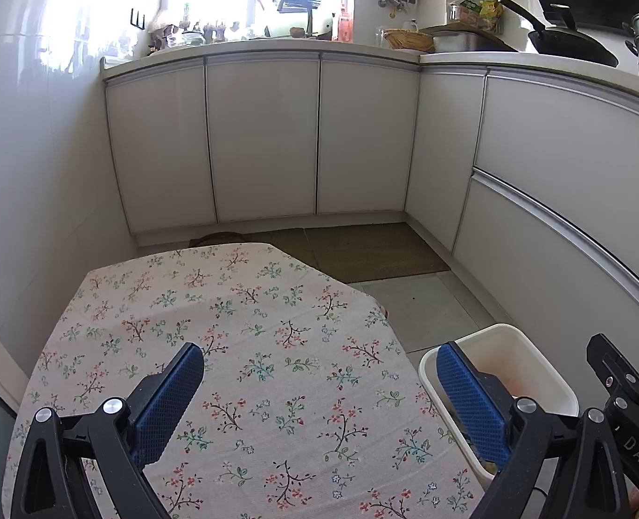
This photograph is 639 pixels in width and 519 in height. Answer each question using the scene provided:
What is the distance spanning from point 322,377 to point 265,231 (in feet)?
3.038

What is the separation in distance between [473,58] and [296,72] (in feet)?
1.935

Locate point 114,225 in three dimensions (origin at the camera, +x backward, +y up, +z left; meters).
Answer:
(-0.884, 0.134, 0.776)

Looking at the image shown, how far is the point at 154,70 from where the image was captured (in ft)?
2.356

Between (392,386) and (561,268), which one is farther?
(561,268)

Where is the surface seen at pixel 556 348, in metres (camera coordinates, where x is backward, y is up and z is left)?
(-0.491, -0.210, -0.569)

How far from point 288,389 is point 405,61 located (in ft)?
3.729

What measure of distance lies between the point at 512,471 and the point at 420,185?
116.5cm

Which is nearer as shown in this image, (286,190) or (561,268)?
(561,268)

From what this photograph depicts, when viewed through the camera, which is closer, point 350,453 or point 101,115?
point 350,453

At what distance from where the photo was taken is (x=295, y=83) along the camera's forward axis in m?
0.873

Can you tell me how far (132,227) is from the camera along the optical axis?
1.015 m

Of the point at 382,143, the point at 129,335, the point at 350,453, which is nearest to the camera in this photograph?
the point at 350,453

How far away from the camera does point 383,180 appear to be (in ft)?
3.778

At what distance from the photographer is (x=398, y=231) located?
1241mm

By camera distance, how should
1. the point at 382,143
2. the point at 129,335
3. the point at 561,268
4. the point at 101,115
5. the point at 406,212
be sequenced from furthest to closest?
the point at 406,212 > the point at 382,143 > the point at 101,115 > the point at 561,268 > the point at 129,335

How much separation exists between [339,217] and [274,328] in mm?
874

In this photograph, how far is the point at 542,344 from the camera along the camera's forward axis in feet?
1.771

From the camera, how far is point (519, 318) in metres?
0.629

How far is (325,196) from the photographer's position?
45.02 inches

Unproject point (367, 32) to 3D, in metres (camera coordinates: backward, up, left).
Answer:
(-1.220, 1.267, -0.264)

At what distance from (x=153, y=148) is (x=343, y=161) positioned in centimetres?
73.3

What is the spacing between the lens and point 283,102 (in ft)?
2.965
